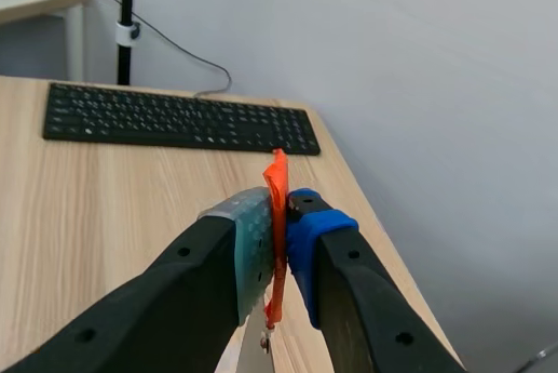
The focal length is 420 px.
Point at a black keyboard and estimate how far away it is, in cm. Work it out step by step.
Pixel: (82, 114)
Edges: (47, 110), (313, 133)
Size in the image = √((313 - 47)² + (133 - 110)²) = 267 px
True size ≈ 40.2 cm
Depth = focal length × true size / size in the image = 420 × 40.2 / 267 = 63.2 cm
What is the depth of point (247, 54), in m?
0.829
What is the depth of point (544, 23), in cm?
64.0
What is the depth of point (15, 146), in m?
0.532
